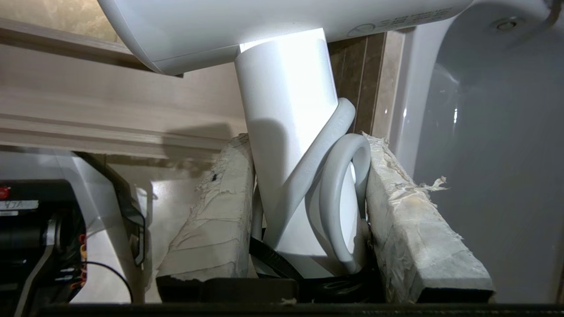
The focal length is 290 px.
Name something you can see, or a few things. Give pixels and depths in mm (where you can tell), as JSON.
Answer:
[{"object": "white fixture", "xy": [487, 132], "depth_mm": 1009}, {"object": "white hair dryer", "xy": [282, 88]}]

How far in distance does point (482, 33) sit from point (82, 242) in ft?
4.147

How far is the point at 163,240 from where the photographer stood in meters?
1.031

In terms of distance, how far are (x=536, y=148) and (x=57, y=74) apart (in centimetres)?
135.6

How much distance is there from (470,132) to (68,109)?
4.177 ft

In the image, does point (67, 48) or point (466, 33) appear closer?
point (67, 48)

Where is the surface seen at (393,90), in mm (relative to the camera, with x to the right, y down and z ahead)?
(234, -143, 597)

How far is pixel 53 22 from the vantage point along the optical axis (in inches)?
32.86

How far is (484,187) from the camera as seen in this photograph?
1.013 metres

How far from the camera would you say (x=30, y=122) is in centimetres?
63.5

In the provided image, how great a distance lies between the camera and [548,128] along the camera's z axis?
0.870 meters

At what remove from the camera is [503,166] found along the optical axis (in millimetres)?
962

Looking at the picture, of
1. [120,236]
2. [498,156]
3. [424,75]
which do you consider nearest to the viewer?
[424,75]

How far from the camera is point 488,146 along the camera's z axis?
3.300 ft

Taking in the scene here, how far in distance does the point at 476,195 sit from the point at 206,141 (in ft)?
3.184

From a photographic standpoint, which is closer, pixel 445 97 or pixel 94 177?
pixel 94 177

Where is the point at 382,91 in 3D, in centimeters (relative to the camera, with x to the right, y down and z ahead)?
(21.0, -14.0, 59.6)

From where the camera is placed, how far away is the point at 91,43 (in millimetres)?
571
